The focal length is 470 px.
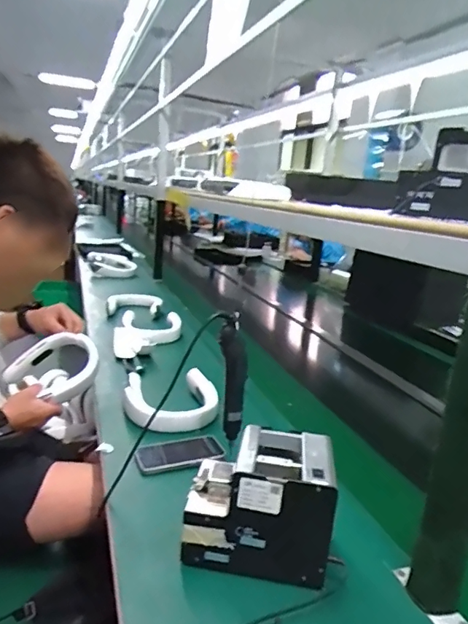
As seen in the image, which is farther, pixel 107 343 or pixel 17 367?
pixel 107 343

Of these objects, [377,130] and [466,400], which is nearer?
[466,400]

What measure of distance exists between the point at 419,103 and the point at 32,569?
232.6 centimetres

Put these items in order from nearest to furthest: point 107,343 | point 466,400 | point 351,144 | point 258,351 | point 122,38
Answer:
point 466,400 → point 258,351 → point 107,343 → point 122,38 → point 351,144

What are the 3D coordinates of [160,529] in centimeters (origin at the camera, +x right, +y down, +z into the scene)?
(-11.6, 34.4, 74.9)

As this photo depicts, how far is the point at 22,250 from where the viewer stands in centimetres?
103.4

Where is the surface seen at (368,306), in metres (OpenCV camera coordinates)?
(0.677, -0.028, 2.384)

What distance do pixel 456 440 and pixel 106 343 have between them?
1.07m

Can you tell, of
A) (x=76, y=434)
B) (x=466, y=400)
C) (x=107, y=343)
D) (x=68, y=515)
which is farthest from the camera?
(x=76, y=434)

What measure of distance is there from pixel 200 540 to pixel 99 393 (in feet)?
1.83

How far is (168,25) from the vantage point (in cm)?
205.3

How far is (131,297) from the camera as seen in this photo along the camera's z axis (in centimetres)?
179.3

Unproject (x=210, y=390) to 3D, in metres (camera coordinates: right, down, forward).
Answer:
(-0.053, 0.176, 1.064)

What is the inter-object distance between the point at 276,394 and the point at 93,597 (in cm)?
56.8

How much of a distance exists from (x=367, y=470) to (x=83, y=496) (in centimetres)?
70.8

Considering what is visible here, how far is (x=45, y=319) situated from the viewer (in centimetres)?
115.8

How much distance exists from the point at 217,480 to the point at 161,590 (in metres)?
0.19

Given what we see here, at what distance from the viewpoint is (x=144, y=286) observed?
7.837 ft

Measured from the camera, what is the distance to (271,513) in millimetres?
572

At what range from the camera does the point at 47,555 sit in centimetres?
90.7

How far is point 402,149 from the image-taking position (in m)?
2.38

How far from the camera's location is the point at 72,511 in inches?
33.83

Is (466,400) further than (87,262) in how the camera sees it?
No
